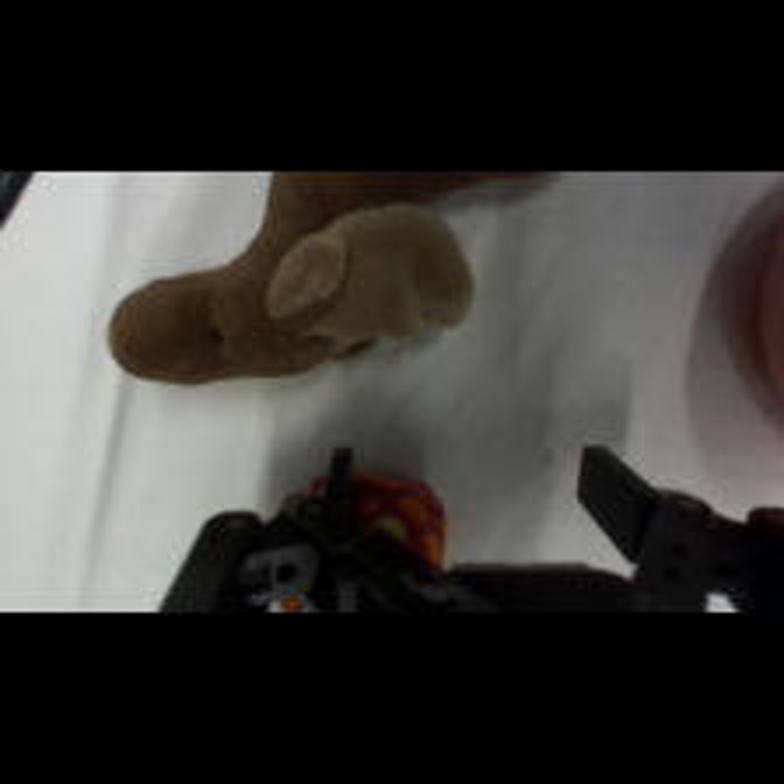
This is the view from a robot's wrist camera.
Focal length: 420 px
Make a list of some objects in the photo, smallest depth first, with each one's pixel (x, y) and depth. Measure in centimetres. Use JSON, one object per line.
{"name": "brown plush moose", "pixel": [337, 264], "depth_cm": 11.5}
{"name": "red round object", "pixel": [407, 509], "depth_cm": 15.5}

